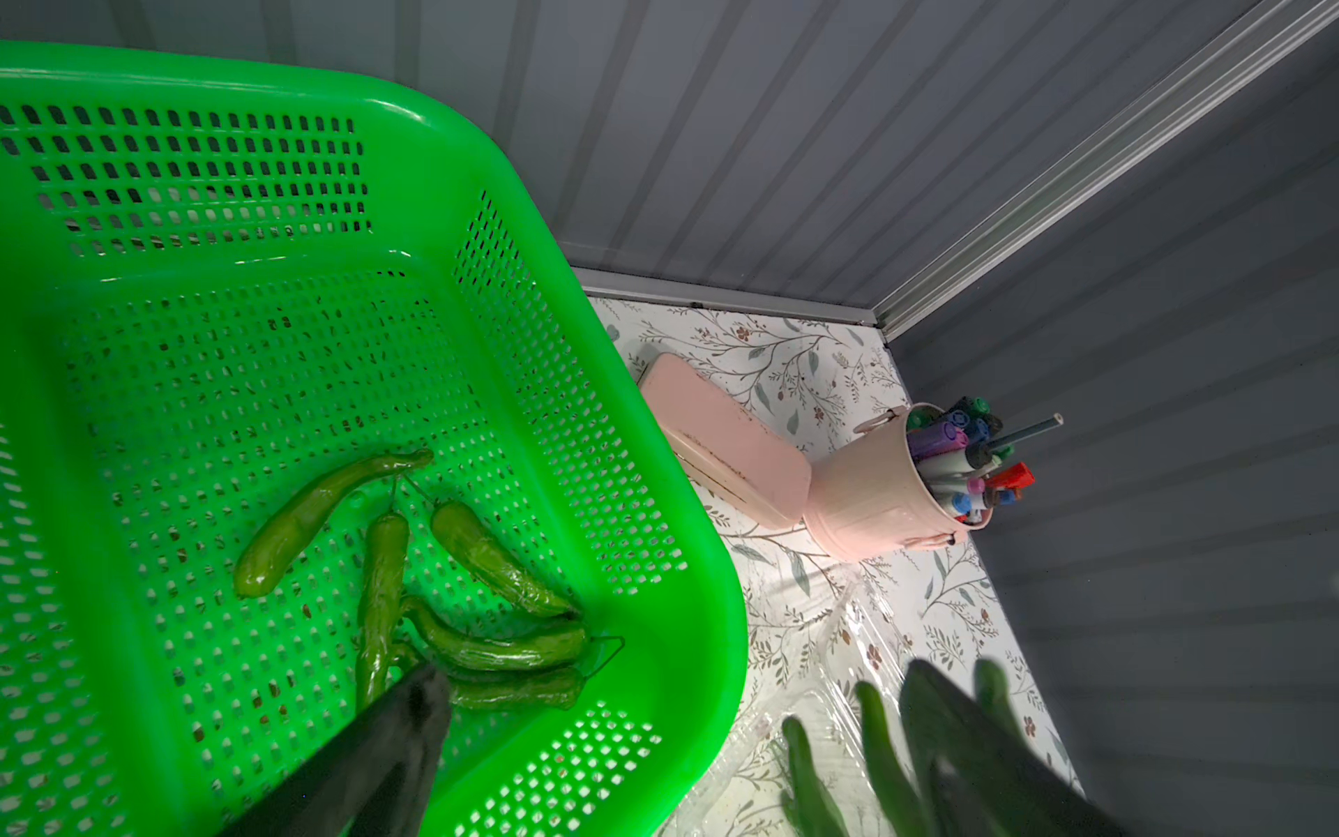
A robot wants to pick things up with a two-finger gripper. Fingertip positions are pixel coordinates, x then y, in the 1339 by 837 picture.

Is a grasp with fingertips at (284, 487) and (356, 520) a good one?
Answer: Yes

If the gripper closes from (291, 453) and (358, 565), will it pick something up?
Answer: No

